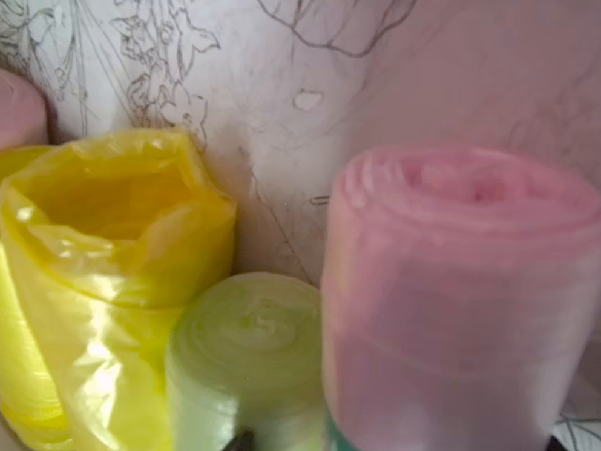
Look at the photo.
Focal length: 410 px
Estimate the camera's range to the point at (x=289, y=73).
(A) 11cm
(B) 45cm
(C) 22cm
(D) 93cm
A
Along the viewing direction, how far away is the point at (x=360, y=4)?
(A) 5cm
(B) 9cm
B
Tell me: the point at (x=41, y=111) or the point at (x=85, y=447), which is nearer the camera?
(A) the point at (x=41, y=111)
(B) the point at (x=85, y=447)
B
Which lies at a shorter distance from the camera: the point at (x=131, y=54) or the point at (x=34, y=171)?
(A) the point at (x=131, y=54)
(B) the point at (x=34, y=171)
B
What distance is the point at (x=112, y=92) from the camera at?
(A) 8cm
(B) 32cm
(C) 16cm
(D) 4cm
C
